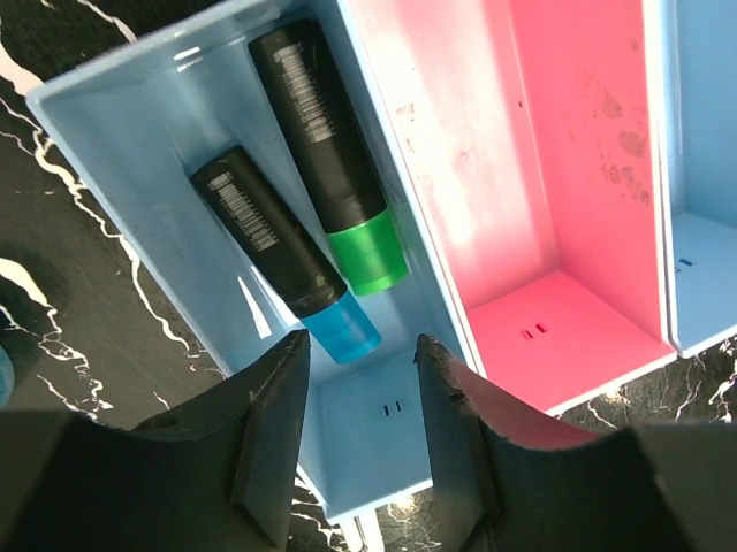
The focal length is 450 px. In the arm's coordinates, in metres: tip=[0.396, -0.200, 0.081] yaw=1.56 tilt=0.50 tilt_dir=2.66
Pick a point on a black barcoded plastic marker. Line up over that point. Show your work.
Black barcoded plastic marker: pixel (293, 58)
Going straight down, the gripper lands at: (340, 282)
Error right in the picture ≈ -0.016 m
Error up in the picture ≈ 0.085 m
Picture right, in the arm's axes = (cos(yaw), sin(yaw)) = (cos(1.56), sin(1.56)) = (0.011, 1.000)
Picture up, in the arm's axes = (-sin(yaw), cos(yaw)) = (-1.000, 0.011)
Move = error right * picture right + error up * picture up = -0.016 * (0.011, 1.000) + 0.085 * (-1.000, 0.011) = (-0.085, -0.015) m
New position = tip + move = (0.396, -0.200) + (-0.085, -0.015) = (0.311, -0.215) m
Length of the move = sqrt((-0.085)^2 + (-0.015)^2) = 0.086 m
Already lined up (within 0.02 m)? 0.086 >= 0.02, so no
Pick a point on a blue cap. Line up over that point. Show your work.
Blue cap: pixel (341, 327)
Going straight down, the gripper lands at: (340, 282)
Error right in the picture ≈ -0.001 m
Error up in the picture ≈ -0.019 m
Picture right, in the arm's axes = (cos(yaw), sin(yaw)) = (cos(1.56), sin(1.56)) = (0.011, 1.000)
Picture up, in the arm's axes = (-sin(yaw), cos(yaw)) = (-1.000, 0.011)
Move = error right * picture right + error up * picture up = -0.001 * (0.011, 1.000) + (-0.019) * (-1.000, 0.011) = (0.019, -0.001) m
New position = tip + move = (0.396, -0.200) + (0.019, -0.001) = (0.415, -0.201) m
Length of the move = sqrt(0.019^2 + (-0.001)^2) = 0.019 m
Already lined up (within 0.02 m)? 0.019 < 0.02, so yes
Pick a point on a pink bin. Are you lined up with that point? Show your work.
Pink bin: pixel (515, 98)
Going straight down, the gripper lands at: (340, 282)
Error right in the picture ≈ 0.077 m
Error up in the picture ≈ 0.072 m
Picture right, in the arm's axes = (cos(yaw), sin(yaw)) = (cos(1.56), sin(1.56)) = (0.011, 1.000)
Picture up, in the arm's axes = (-sin(yaw), cos(yaw)) = (-1.000, 0.011)
Move = error right * picture right + error up * picture up = 0.077 * (0.011, 1.000) + 0.072 * (-1.000, 0.011) = (-0.071, 0.078) m
New position = tip + move = (0.396, -0.200) + (-0.071, 0.078) = (0.325, -0.122) m
Length of the move = sqrt((-0.071)^2 + 0.078^2) = 0.105 m
Lined up (within 0.02 m)? 0.105 >= 0.02, so no
